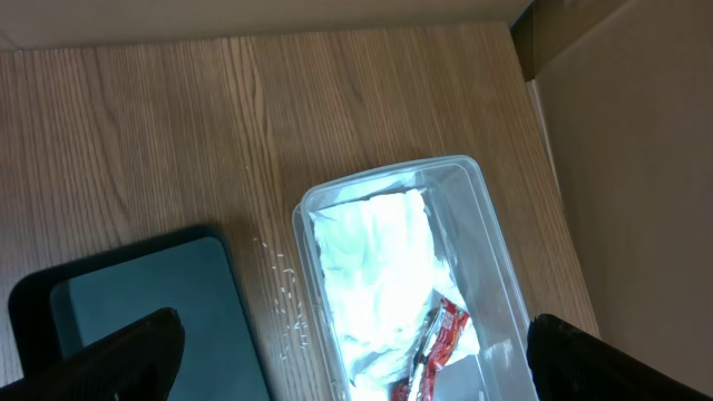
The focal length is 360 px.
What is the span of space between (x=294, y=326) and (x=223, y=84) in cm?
29.2

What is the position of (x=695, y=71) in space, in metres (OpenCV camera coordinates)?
(0.335, -0.129, 0.356)

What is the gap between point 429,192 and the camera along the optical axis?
44.1 cm

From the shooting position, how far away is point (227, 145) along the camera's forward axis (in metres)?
0.41

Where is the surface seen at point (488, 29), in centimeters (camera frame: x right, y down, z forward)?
(19.4, -25.7, 53.6)

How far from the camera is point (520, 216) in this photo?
48.7 centimetres

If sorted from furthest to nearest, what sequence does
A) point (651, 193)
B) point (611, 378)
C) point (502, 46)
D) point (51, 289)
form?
1. point (502, 46)
2. point (651, 193)
3. point (51, 289)
4. point (611, 378)

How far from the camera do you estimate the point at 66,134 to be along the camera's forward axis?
377 mm

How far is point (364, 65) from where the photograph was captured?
18.70 inches

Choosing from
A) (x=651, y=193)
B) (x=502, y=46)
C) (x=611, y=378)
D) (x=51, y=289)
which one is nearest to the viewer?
(x=611, y=378)

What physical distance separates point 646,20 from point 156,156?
56.0 centimetres

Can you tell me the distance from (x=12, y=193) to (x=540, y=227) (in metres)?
0.61

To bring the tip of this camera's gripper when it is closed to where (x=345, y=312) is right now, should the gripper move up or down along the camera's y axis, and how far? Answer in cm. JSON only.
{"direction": "down", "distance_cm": 8.6}

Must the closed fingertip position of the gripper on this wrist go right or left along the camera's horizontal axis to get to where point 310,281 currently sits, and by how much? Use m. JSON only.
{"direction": "left", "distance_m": 0.053}

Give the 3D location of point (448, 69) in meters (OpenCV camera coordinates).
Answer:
(0.126, -0.185, 0.504)

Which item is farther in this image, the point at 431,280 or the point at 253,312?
the point at 431,280

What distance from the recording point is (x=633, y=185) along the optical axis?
42.8cm

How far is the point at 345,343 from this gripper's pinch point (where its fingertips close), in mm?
314

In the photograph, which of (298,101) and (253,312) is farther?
(298,101)

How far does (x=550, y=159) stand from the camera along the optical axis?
0.54 metres

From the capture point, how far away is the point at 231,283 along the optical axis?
1.264ft

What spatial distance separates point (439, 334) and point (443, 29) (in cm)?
41.2

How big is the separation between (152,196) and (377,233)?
0.814 ft

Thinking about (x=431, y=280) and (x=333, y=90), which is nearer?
(x=431, y=280)

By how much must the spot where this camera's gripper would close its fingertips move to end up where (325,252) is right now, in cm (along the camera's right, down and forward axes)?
(-3.5, 2.2, 30.6)

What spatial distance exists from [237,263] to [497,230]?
0.28 m

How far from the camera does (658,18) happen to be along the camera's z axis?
15.05 inches
